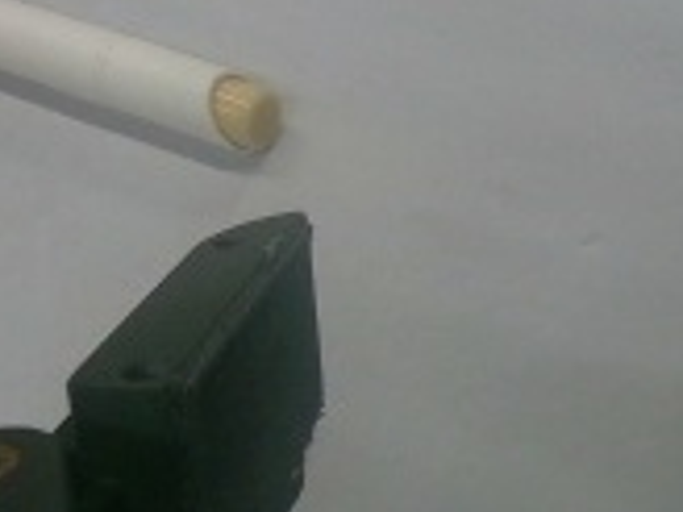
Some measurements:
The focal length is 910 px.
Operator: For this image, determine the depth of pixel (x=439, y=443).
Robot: 12.8 cm.
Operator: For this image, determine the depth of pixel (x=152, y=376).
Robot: 7.4 cm.
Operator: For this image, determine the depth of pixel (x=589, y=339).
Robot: 12.9 cm.
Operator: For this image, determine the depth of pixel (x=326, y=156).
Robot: 15.6 cm.
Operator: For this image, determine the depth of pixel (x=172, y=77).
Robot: 15.6 cm.
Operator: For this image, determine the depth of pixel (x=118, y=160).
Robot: 16.6 cm.
